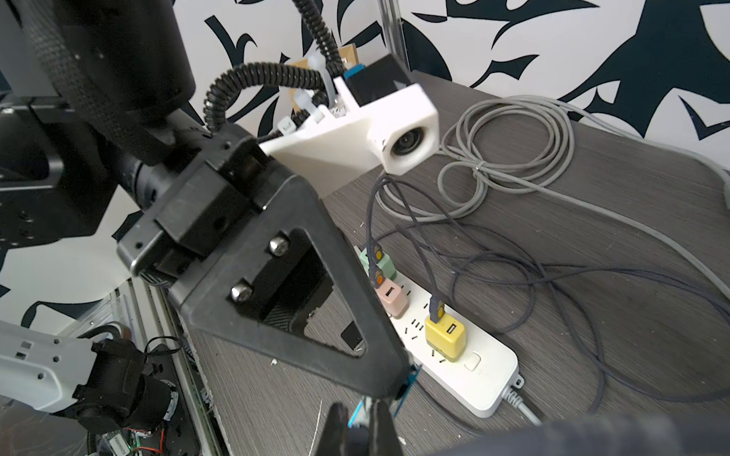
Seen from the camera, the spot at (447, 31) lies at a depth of 68.3cm.
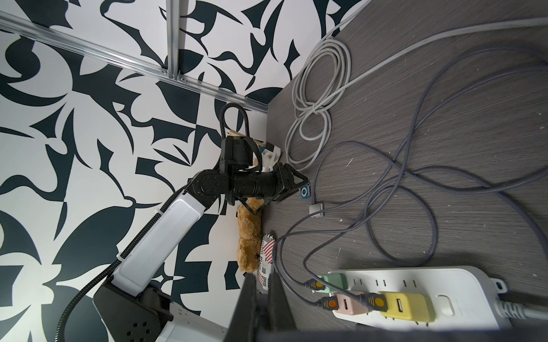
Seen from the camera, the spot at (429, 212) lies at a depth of 27.1cm.
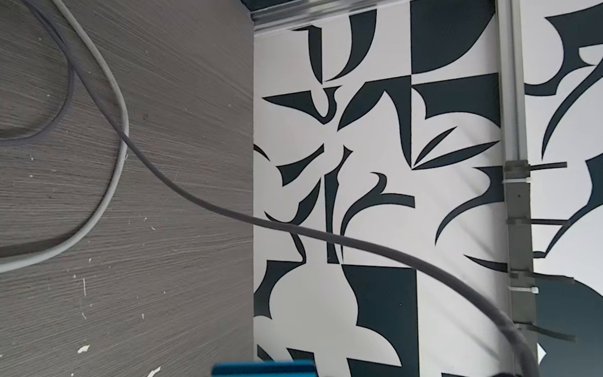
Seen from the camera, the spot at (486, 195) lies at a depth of 65.5cm.
